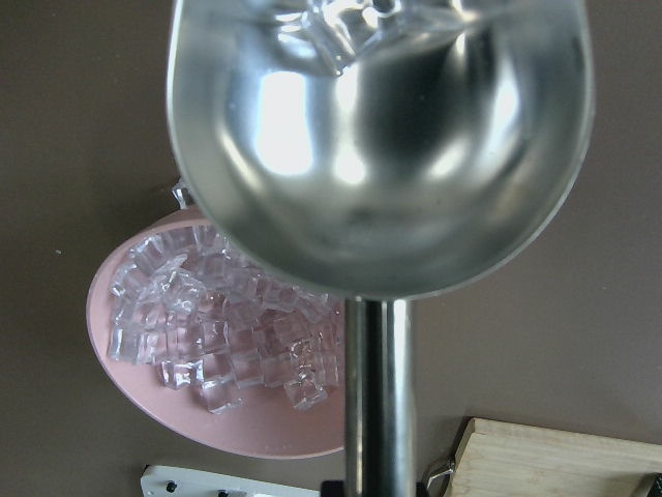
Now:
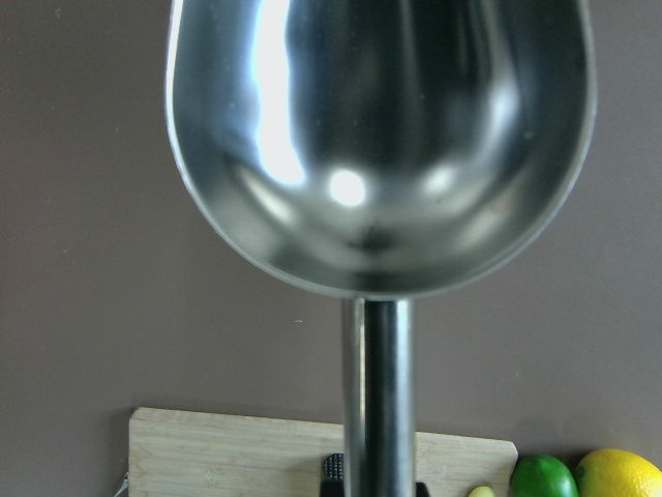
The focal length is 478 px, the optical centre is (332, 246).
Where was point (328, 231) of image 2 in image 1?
moved
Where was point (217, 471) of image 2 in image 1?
[540, 474]
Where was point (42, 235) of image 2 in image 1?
hidden
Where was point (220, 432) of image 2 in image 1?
[555, 448]
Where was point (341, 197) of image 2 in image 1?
moved
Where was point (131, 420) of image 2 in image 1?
[474, 433]
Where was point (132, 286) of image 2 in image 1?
[499, 327]
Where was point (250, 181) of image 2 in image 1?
moved
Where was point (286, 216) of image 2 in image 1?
moved
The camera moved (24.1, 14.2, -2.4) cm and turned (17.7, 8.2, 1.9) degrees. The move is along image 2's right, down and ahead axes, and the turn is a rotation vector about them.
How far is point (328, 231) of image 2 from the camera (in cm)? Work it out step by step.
Match in image 1: it moved, so can't triangulate
Depth by eye ~ 10.9 cm
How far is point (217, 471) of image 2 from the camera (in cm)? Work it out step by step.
Match in image 1: (540, 474)
Lens distortion: small
With the camera's turn undone = (540, 474) rotated by (-17.7, -8.2, -1.9) degrees = (510, 664)
Parallax in x = 510 - 217 = 293 px
Pixels from centre = 510 - 332 = 178 px
Depth = (focal length * move right - pixels from centre * move ahead) / parallax = (478 * 24.1 - 178 * (-2.4)) / 293 = (11519.8 - (-427.2)) / 293 = 11947 / 293 = 40.8 cm
